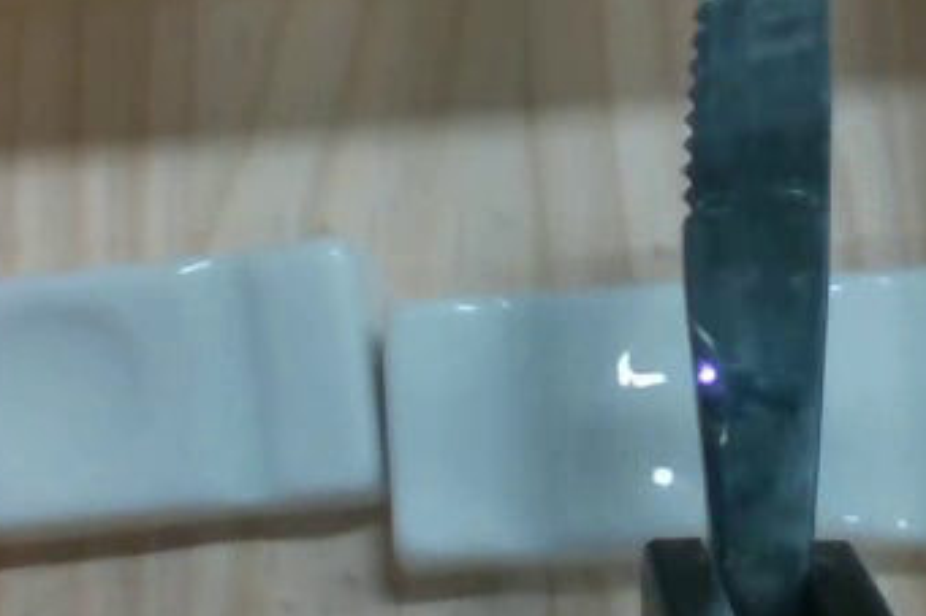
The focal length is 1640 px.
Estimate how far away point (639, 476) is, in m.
0.254
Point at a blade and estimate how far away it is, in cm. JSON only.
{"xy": [761, 55], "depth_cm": 17.0}
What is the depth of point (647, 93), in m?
0.286
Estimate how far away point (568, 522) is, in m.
0.255
